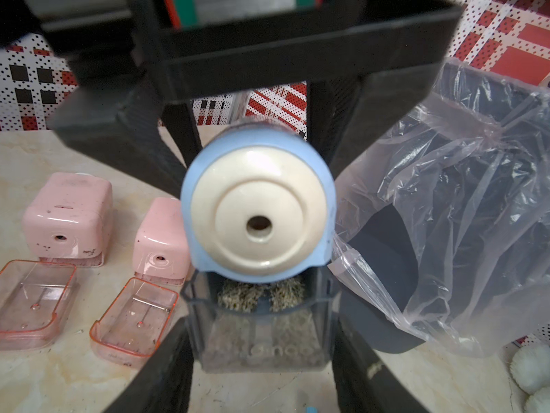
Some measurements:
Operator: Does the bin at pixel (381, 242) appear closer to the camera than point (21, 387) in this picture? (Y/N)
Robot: N
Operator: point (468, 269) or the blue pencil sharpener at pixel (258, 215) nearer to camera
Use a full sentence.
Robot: When point (468, 269) and the blue pencil sharpener at pixel (258, 215) are compared by distance to the camera, the closer is the blue pencil sharpener at pixel (258, 215).
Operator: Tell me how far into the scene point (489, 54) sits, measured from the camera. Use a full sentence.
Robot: In this image, the depth of point (489, 54) is roughly 42.0 cm.
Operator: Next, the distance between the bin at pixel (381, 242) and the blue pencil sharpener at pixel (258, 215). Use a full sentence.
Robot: The bin at pixel (381, 242) and the blue pencil sharpener at pixel (258, 215) are 22.0 cm apart.
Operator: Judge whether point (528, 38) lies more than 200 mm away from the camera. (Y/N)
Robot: Y
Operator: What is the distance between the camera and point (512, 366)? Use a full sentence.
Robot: Relative to the camera, point (512, 366) sits at a depth of 39.6 cm.
